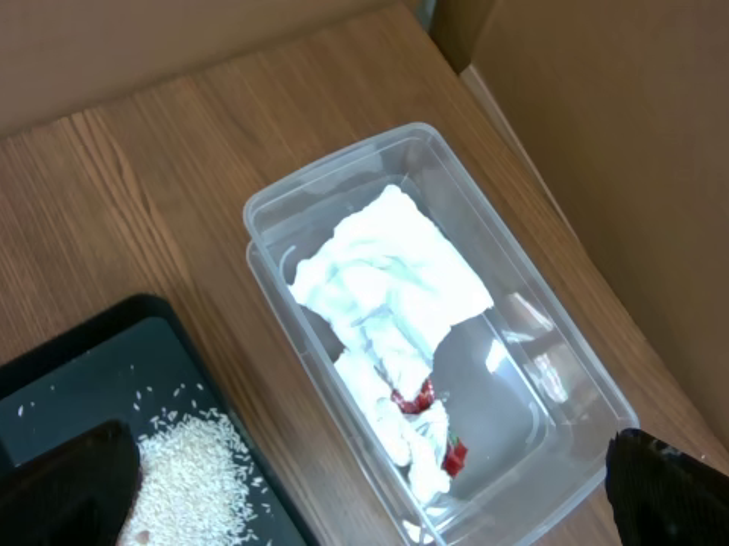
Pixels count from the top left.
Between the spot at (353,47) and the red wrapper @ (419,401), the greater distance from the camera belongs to the spot at (353,47).
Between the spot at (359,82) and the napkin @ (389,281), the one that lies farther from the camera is the spot at (359,82).
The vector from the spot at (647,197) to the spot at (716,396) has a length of 21.4 centimeters.
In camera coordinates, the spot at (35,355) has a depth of 38.3 centimeters.
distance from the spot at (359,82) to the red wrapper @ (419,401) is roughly 35.1 centimeters
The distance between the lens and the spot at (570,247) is 53.4 centimeters.
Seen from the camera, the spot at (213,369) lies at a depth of 42.8 centimeters.
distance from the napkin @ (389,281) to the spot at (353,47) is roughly 29.1 centimeters
